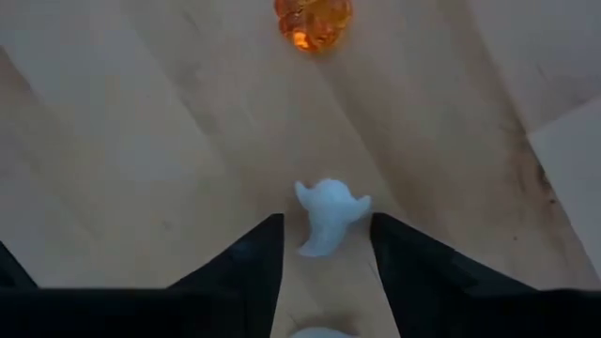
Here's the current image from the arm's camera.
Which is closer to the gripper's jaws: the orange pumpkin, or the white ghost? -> the white ghost
